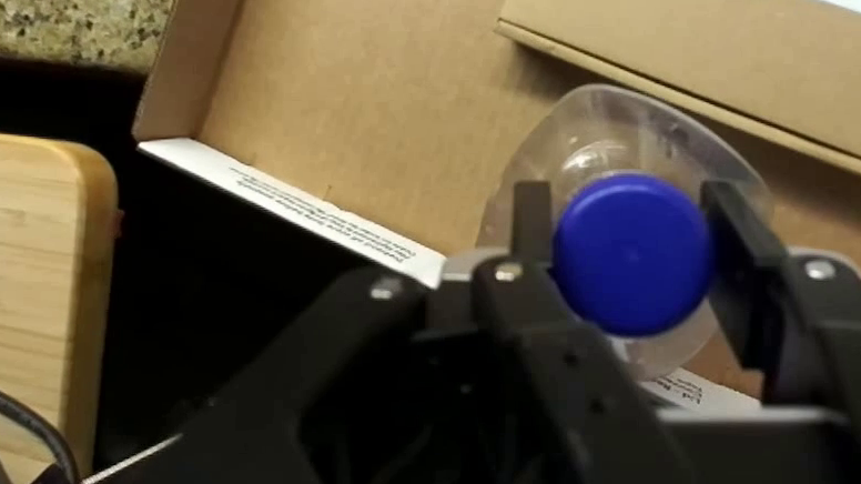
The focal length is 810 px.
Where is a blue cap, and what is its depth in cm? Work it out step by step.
Location: (634, 252)
Opposite edges: (632, 173), (632, 336)
Apparent span = 336 - 173 = 163 px
True span: about 3.0 cm
Depth = focal length * true span / apparent span = 810 * 3.0 / 163 = 14.9 cm
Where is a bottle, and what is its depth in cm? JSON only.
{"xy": [624, 155], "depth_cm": 19.1}
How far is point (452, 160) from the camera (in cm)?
36.9
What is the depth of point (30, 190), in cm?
31.5
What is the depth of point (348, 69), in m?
0.387
